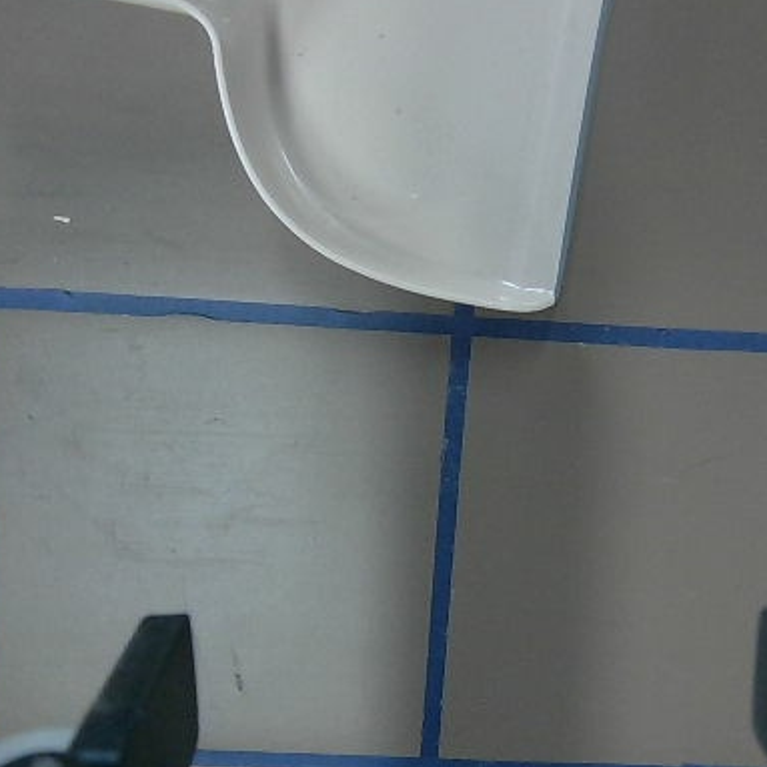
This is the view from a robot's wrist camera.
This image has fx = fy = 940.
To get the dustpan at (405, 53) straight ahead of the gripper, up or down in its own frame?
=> Up.
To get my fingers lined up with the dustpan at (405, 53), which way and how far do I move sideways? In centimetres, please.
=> Left by 1.9 cm.
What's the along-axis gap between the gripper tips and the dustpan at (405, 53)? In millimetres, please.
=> 300 mm.
